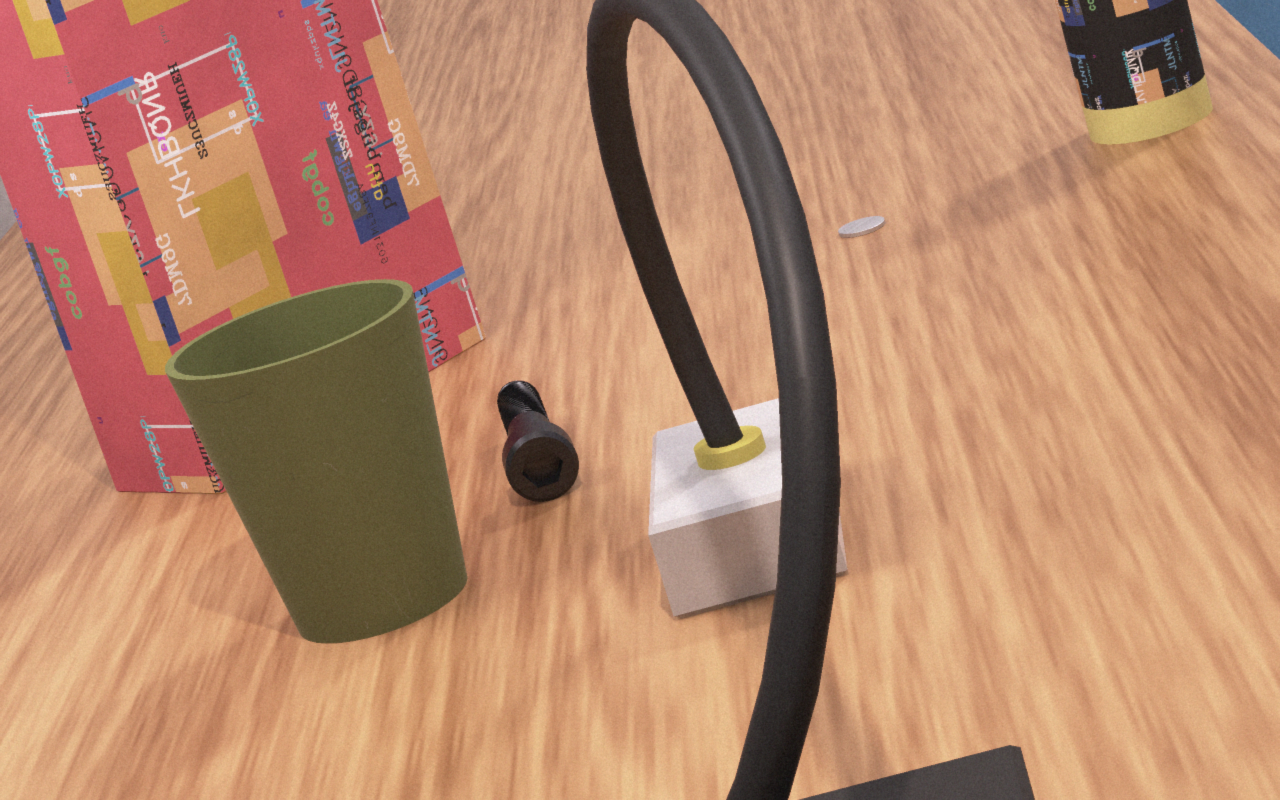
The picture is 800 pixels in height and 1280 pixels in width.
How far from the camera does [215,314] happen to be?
3.626ft

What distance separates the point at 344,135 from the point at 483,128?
479mm

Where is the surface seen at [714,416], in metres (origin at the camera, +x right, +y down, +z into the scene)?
(0.022, 0.005, 0.873)

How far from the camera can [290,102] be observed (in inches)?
44.59

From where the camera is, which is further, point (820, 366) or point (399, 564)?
point (399, 564)

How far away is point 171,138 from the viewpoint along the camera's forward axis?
3.579 feet

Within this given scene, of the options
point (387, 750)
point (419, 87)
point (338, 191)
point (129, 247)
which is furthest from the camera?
point (419, 87)

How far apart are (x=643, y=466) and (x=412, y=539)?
11.3 centimetres

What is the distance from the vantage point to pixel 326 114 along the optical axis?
45.10 inches

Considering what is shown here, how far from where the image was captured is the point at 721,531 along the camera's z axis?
2.766 ft

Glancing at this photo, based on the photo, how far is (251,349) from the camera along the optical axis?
0.95 meters

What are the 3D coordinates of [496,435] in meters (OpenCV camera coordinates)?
(-0.052, 0.013, 1.077)

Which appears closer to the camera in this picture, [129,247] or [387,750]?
[387,750]

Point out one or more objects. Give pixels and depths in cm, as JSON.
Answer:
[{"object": "cup", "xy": [331, 454], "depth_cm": 88.8}]

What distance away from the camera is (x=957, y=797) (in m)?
0.58

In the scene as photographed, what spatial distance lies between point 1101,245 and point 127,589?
37.3 cm

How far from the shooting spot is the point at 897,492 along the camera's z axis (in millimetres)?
900

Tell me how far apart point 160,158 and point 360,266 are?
4.09 inches
